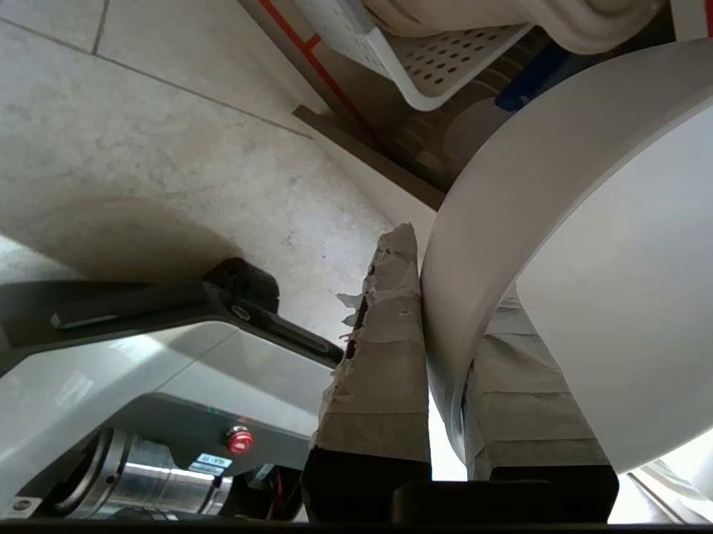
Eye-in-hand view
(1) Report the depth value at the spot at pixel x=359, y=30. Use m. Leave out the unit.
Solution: 0.366
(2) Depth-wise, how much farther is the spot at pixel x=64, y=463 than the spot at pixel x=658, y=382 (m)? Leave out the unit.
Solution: 0.328
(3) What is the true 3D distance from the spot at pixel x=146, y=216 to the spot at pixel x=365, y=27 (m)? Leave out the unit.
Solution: 0.389
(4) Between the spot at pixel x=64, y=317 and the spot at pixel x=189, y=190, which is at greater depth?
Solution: spot at pixel x=189, y=190
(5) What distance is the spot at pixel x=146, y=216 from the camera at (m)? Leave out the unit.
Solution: 0.620
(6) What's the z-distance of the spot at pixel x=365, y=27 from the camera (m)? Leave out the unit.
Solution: 0.360
